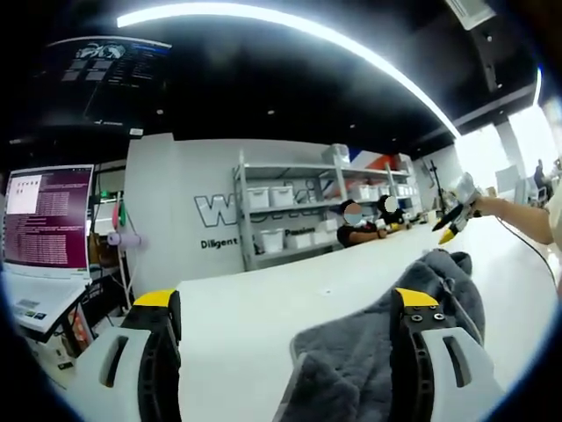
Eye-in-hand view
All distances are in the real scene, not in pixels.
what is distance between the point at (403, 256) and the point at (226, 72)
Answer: The distance is about 236cm.
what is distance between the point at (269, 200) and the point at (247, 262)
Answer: The distance is about 97cm.
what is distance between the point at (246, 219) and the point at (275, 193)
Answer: The distance is about 51cm.
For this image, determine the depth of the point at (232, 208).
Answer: Depth: 272cm.
